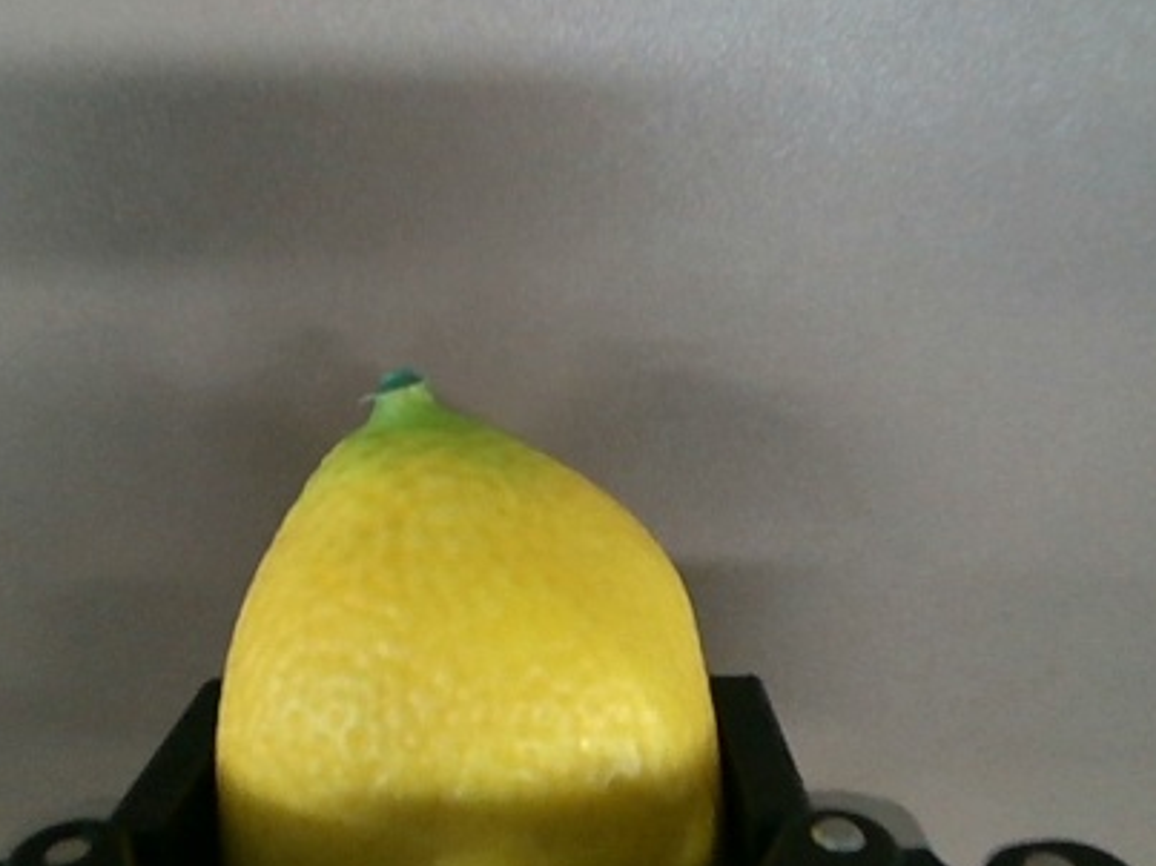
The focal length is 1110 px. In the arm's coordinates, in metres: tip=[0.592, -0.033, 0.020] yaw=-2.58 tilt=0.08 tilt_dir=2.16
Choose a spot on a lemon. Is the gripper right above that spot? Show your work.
Lemon: at (466, 712)
Spot straight below the gripper: (484, 718)
Offset right in the picture: about 0.001 m
Offset up in the picture: about 0.026 m
Picture right, in the arm's axes = (cos(yaw), sin(yaw)) = (cos(-2.58), sin(-2.58)) = (-0.846, -0.533)
Picture up, in the arm's axes = (-sin(yaw), cos(yaw)) = (0.533, -0.846)
Move = offset right * picture right + offset up * picture up = 0.001 * (-0.846, -0.533) + 0.026 * (0.533, -0.846) = (0.013, -0.023) m
Goal = tip + move = (0.592, -0.033) + (0.013, -0.023) = (0.605, -0.056) m
Length of the move = sqrt(0.013^2 + (-0.023)^2) = 0.026 m
Lined up (within 0.02 m)? 0.026 >= 0.02, so no
